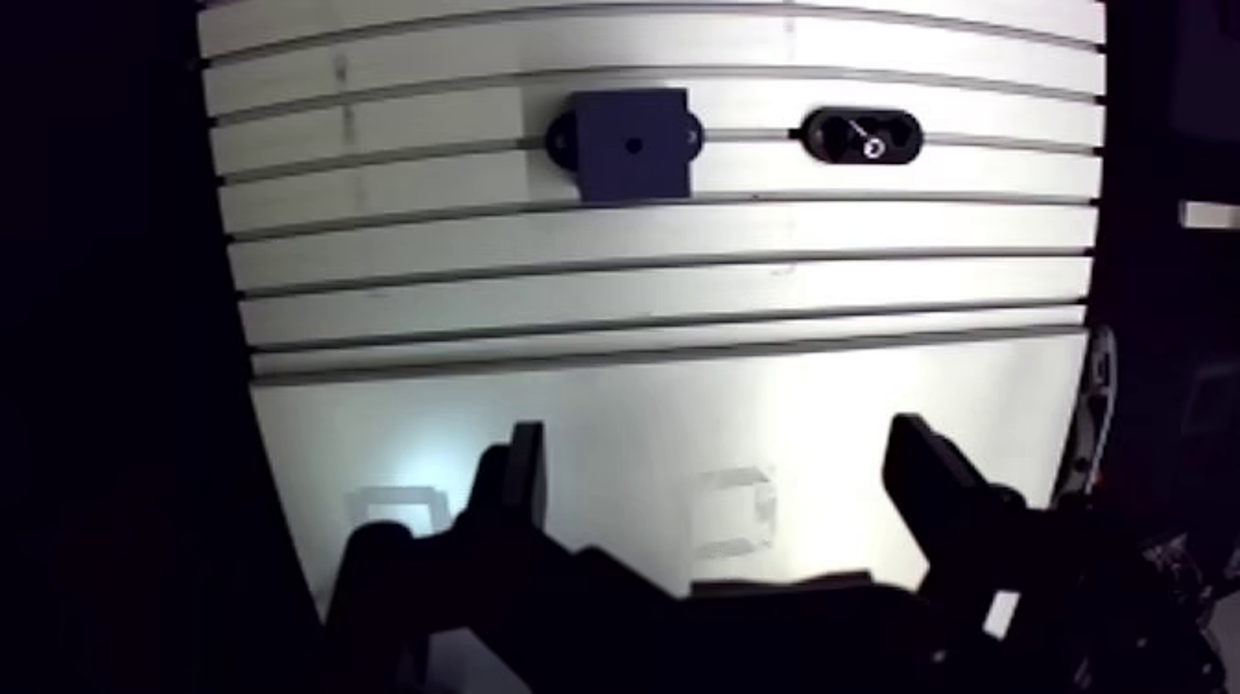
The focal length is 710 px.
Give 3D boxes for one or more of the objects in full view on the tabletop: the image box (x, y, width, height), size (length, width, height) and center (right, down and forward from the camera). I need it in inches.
- black oval metal part: [795, 107, 129, 57], [4.2, 1.7, 2.2], [7.7, -6.4, 19.9] in

